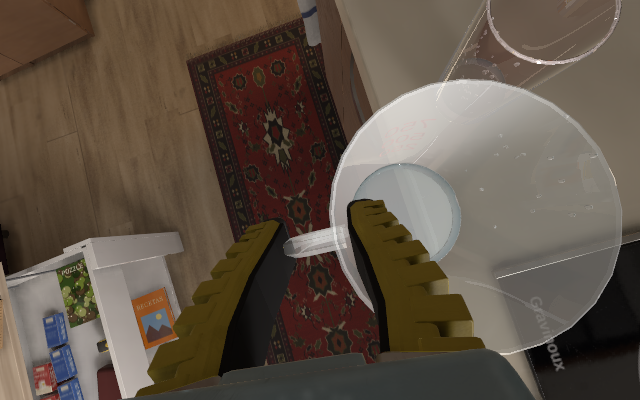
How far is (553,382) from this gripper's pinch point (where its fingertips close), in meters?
0.305

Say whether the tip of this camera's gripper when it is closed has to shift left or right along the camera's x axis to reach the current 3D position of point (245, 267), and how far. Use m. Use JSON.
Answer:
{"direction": "left", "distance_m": 0.030}

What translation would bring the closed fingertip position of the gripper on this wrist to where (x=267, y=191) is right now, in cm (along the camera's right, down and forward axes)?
(-25.3, -6.1, 108.9)

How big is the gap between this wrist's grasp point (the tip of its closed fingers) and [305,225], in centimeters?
106.4

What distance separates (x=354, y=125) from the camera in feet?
2.331

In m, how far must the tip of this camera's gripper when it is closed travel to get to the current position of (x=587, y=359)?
0.318

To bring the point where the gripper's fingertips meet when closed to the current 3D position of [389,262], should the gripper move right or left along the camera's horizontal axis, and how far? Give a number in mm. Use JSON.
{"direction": "right", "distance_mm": 23}

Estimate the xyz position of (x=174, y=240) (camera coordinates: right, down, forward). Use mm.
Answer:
(-693, 193, 1213)

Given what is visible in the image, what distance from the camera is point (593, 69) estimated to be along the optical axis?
0.276 m

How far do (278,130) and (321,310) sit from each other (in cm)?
87.3

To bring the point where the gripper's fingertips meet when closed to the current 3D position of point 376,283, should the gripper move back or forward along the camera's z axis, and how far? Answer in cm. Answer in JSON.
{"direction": "back", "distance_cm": 5.9}

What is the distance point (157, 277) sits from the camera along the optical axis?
1135 millimetres

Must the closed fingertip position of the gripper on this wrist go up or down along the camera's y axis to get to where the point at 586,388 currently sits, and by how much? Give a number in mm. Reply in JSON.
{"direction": "down", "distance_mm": 165}

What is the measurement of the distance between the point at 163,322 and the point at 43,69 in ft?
5.102

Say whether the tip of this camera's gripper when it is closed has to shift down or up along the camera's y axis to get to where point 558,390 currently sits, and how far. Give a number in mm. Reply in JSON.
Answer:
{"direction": "down", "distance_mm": 168}

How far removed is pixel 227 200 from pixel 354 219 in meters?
1.221

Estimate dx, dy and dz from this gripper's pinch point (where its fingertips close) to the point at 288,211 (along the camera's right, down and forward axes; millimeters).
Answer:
(-149, 35, 1071)

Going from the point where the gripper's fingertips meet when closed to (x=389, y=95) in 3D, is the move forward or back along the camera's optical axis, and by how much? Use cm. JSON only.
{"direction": "forward", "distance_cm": 15.8}

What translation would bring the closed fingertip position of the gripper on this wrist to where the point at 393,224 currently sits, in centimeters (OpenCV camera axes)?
(3.1, -1.0, -3.2)

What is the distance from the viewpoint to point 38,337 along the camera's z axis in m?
0.918
